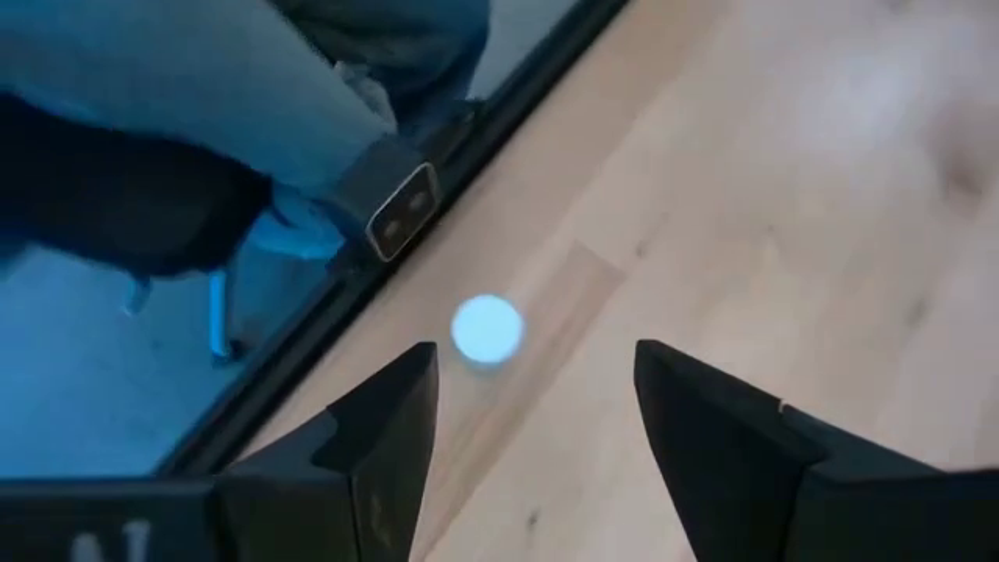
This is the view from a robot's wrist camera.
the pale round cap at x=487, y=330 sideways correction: left 1.5 cm
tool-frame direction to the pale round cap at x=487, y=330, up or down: down
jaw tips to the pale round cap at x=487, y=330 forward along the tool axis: 8.6 cm
